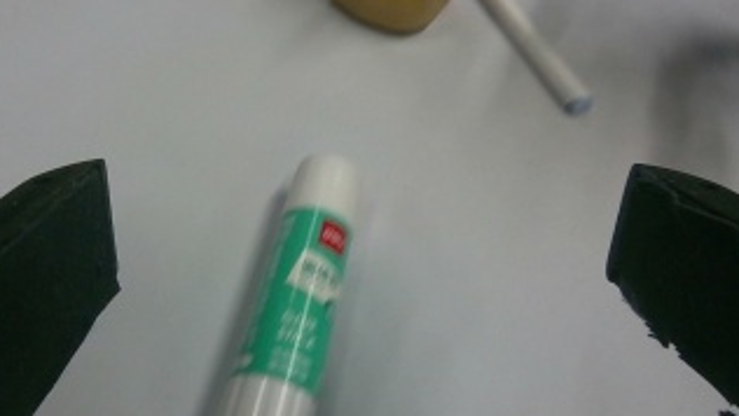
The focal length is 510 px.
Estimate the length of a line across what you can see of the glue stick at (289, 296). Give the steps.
Real span: about 2.1 cm
Edges: (262, 290), (333, 306)
Apparent span = sqrt((333 - 262)^2 + (306 - 290)^2) = 73 px
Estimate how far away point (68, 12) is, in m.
0.253
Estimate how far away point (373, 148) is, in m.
0.223
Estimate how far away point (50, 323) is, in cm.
7.2
